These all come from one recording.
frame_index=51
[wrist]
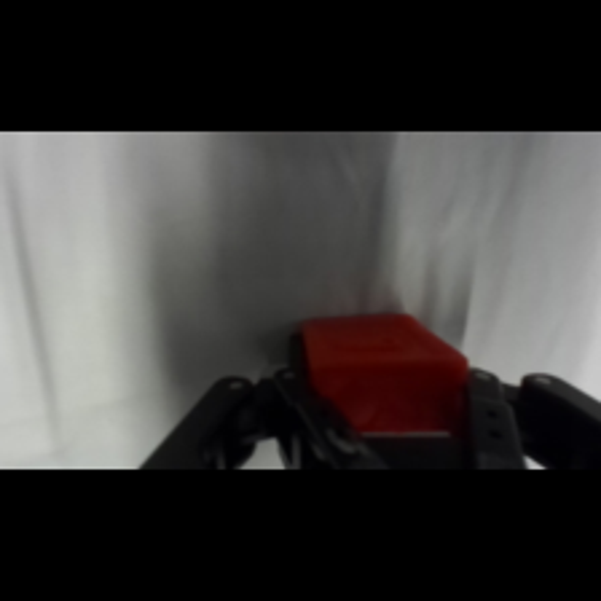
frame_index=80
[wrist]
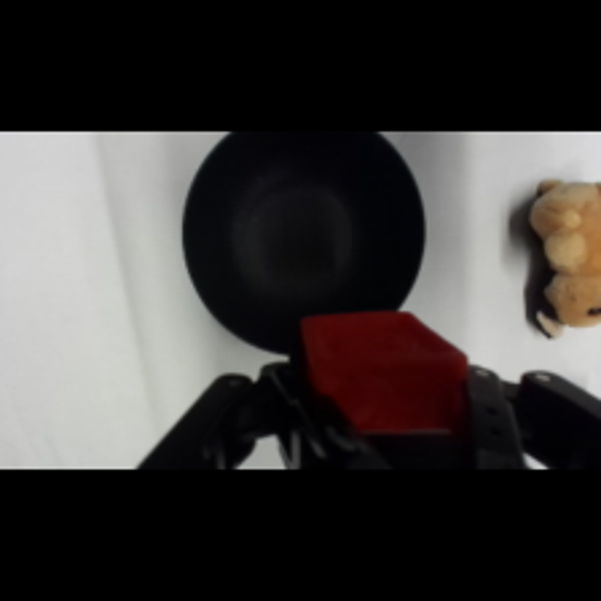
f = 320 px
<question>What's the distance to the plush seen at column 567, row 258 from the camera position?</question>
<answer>253 millimeters</answer>
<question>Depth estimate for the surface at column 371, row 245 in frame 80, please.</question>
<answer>275 millimeters</answer>
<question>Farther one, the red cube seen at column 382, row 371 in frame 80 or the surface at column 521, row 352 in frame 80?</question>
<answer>the surface at column 521, row 352 in frame 80</answer>
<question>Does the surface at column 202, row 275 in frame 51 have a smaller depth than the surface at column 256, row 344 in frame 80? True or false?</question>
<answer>true</answer>
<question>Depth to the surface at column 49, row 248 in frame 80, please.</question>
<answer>281 millimeters</answer>
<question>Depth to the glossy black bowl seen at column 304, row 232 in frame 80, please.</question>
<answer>282 millimeters</answer>
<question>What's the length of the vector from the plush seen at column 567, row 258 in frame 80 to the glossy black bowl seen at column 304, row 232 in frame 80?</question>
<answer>208 millimeters</answer>
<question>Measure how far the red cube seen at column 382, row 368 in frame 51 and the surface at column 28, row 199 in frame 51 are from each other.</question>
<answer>151 millimeters</answer>
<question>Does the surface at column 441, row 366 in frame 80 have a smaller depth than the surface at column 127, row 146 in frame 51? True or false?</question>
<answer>true</answer>
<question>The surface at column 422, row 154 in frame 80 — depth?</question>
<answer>285 millimeters</answer>
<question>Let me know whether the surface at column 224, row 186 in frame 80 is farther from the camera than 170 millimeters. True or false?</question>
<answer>true</answer>
